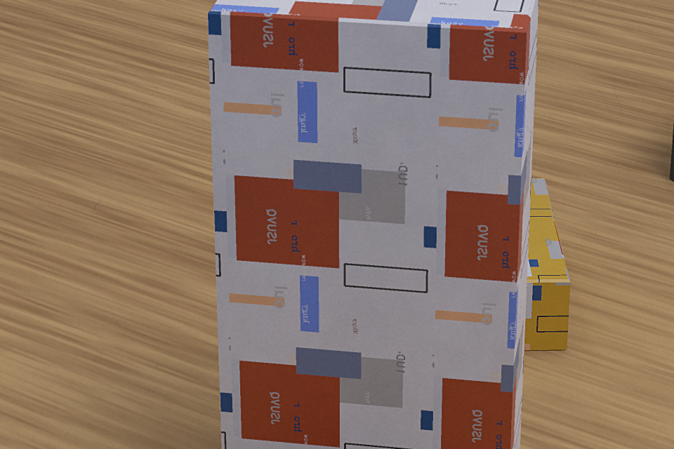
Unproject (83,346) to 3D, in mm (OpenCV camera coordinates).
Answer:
(-89, 43, 743)

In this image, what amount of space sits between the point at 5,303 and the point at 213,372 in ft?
0.31

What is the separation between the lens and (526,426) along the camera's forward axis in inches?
27.32

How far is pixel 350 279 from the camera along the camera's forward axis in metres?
0.59

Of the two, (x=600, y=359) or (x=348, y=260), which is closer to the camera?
(x=348, y=260)

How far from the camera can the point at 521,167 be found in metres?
0.56

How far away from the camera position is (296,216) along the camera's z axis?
1.908 feet

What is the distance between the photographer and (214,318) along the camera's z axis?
0.76m

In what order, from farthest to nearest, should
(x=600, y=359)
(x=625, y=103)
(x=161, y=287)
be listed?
(x=625, y=103) → (x=161, y=287) → (x=600, y=359)

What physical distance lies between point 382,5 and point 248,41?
37 millimetres

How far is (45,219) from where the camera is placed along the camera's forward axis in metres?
0.83

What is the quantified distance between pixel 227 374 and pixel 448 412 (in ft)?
0.21

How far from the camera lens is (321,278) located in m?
0.59

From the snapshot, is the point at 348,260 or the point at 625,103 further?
the point at 625,103

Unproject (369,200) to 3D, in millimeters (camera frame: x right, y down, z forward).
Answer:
(9, -6, 576)

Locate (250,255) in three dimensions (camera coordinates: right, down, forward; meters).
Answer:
(-0.024, 0.009, 0.590)

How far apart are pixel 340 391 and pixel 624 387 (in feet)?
0.49

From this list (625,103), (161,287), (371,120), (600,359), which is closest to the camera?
(371,120)

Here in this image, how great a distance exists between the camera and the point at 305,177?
57.6cm

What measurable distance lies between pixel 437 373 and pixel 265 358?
0.05 metres

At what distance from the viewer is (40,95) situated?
94.7 centimetres

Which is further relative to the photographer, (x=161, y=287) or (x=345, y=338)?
(x=161, y=287)

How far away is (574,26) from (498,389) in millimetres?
456
